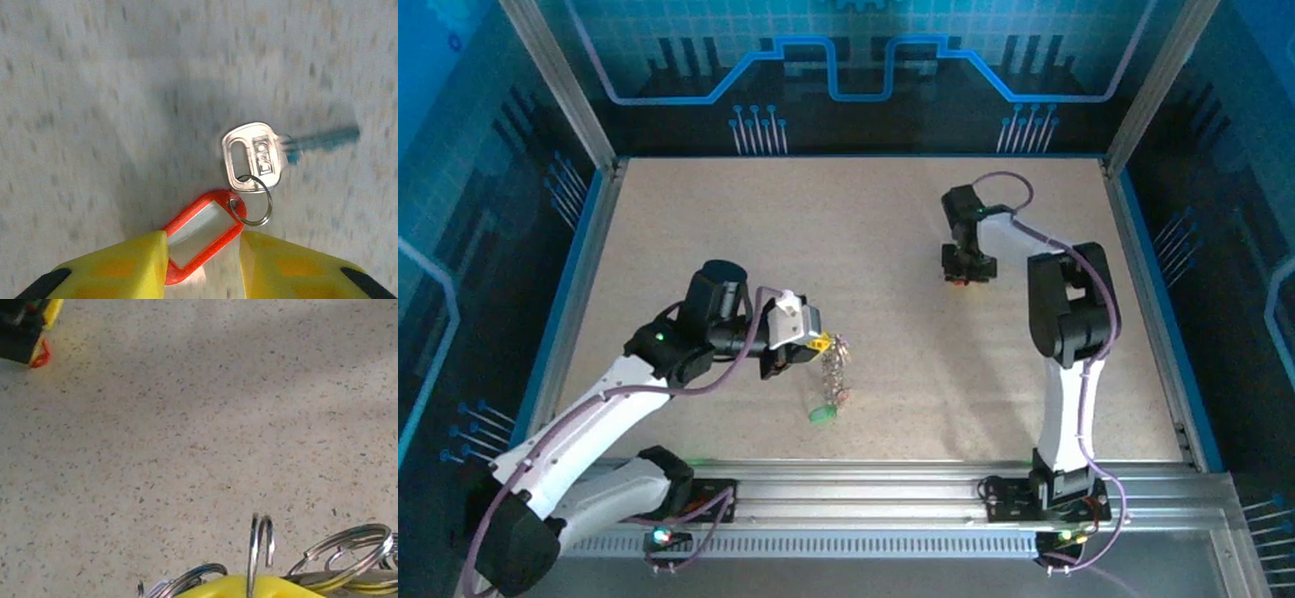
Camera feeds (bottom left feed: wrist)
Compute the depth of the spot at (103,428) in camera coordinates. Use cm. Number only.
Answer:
38.9
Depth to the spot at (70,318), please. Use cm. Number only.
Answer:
46.6
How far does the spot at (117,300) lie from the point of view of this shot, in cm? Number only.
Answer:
47.0
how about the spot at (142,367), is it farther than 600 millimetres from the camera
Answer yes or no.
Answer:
no
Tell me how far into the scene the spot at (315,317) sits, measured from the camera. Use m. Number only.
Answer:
0.416
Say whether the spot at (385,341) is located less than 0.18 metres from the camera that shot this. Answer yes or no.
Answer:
no
